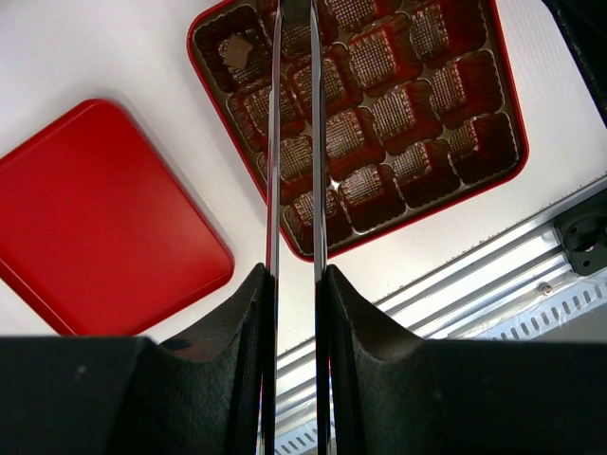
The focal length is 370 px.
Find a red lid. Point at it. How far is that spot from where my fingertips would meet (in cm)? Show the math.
Where the fingertips would meet: at (295, 275), depth ≈ 14.9 cm
Red lid: at (108, 248), depth ≈ 32.9 cm
Ahead = object depth − fingertip depth = 32.9 − 14.9 = 18.0 cm
Right of the fingertips ≈ -17.1 cm
Down from the fingertips ≈ -0.1 cm
Straight-line distance = √(ahead² + right² + down²) = √(18.0² + (-17.1)² + (-0.1)²) = 24.8 cm
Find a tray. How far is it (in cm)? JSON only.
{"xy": [427, 132], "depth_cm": 26.5}
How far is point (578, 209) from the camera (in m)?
0.33
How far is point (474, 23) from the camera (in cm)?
24.0
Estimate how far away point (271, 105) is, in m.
0.16
